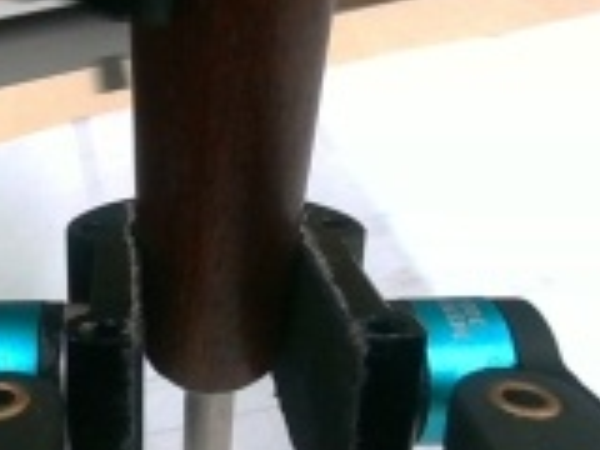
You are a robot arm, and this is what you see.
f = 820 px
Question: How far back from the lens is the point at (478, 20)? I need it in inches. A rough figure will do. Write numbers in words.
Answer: Twenty-two inches.

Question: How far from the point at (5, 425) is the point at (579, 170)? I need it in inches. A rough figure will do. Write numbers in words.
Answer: Fifteen inches.

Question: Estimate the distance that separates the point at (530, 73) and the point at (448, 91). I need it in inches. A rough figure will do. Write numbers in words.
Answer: Two inches.

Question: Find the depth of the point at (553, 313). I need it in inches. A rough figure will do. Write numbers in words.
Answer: Thirteen inches.

